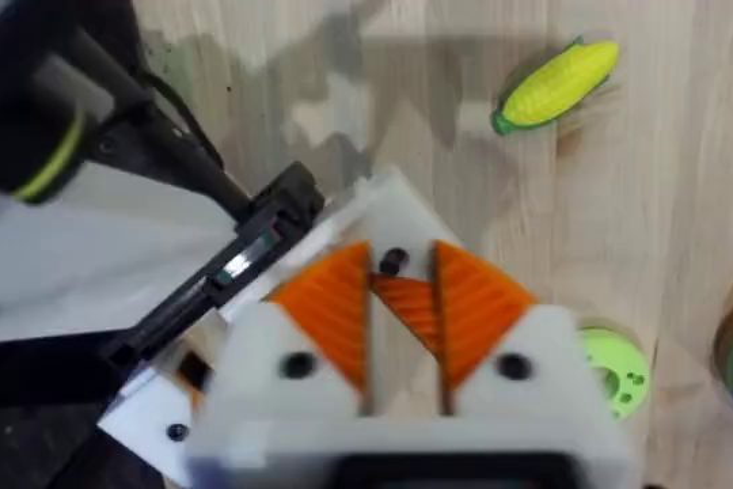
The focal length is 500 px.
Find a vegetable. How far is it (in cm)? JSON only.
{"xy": [559, 83], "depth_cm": 32.3}
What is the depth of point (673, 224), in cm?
38.6
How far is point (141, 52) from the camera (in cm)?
34.4
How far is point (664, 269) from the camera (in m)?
0.40
